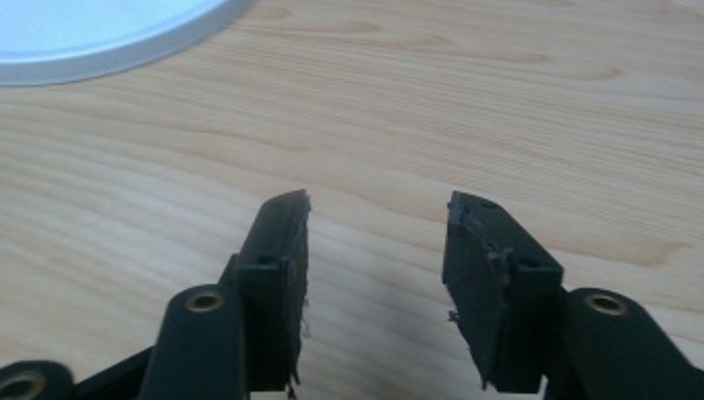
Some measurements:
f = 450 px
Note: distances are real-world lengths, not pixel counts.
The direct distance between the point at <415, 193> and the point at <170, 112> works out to 11.0 cm.
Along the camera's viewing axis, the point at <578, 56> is 22.2 cm out.
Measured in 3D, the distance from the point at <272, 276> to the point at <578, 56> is 21.0 cm.
